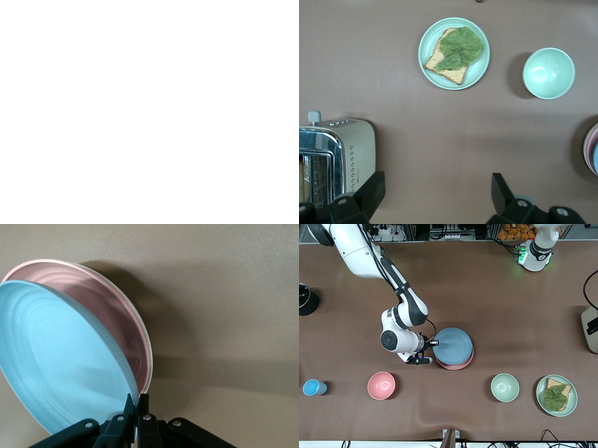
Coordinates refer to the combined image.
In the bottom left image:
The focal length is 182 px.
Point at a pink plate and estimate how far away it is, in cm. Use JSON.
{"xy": [112, 312], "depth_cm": 19.4}
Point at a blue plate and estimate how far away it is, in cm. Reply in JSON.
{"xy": [60, 359], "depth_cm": 18.8}
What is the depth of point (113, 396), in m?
0.178
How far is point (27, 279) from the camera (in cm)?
18.4
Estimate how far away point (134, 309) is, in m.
0.177
